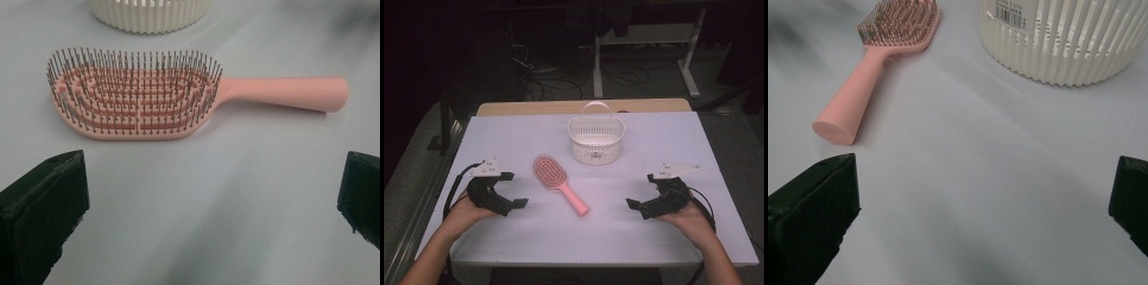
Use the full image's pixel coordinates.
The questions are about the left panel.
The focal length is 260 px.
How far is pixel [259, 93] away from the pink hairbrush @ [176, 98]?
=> 64 millimetres
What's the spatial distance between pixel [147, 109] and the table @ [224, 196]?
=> 82 millimetres
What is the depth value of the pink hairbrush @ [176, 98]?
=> 195 millimetres
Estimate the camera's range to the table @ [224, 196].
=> 168 millimetres
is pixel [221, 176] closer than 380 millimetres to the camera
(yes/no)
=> yes
